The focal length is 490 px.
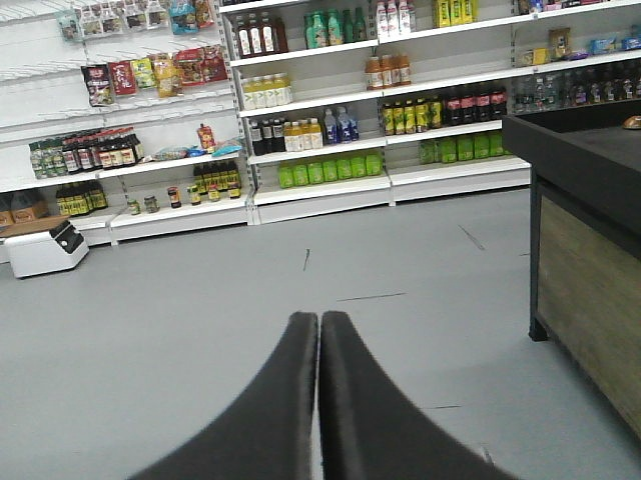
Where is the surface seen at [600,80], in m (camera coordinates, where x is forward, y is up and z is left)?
(3.040, 0.880, -1.718)

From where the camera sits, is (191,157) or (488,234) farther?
(191,157)

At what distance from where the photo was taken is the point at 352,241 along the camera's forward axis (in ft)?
8.942

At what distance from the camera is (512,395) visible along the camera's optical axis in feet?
4.724

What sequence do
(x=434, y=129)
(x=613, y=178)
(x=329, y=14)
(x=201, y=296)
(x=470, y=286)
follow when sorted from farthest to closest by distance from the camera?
(x=434, y=129) → (x=329, y=14) → (x=201, y=296) → (x=470, y=286) → (x=613, y=178)

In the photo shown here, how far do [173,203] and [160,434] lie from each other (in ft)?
6.578

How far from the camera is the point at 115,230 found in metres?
3.219

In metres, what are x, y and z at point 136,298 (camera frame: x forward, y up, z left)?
(2.425, -0.360, 0.880)

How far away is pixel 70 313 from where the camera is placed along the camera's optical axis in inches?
93.49

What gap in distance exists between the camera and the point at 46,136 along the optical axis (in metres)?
3.399

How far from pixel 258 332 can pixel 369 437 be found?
76.37 inches

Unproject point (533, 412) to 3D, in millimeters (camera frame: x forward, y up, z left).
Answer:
(1367, -515, -588)

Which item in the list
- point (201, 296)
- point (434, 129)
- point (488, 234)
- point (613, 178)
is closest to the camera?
point (613, 178)

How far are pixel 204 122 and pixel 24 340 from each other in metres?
1.787

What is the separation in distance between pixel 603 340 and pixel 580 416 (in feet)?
0.876

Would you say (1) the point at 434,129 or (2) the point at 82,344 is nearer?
(2) the point at 82,344

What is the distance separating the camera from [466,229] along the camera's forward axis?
2.649 metres

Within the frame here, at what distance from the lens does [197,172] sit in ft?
11.214

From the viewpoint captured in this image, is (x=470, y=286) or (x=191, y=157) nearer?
(x=470, y=286)

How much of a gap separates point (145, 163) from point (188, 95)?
543mm

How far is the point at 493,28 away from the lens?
3168 millimetres

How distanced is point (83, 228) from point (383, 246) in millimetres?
1944

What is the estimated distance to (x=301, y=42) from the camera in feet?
10.506
